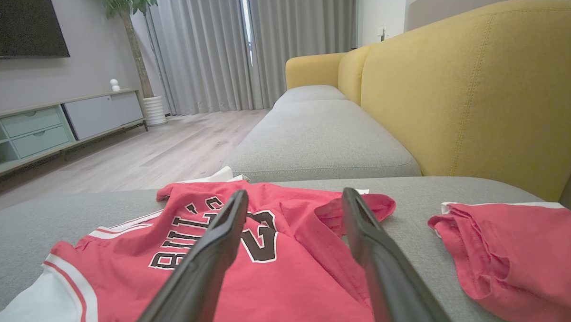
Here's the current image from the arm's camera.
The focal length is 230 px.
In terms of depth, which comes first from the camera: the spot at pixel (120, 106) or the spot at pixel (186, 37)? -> The spot at pixel (120, 106)
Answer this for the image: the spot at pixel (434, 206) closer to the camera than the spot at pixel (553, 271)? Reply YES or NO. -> NO
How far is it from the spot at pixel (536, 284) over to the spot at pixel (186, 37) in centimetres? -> Approximately 407.3 cm
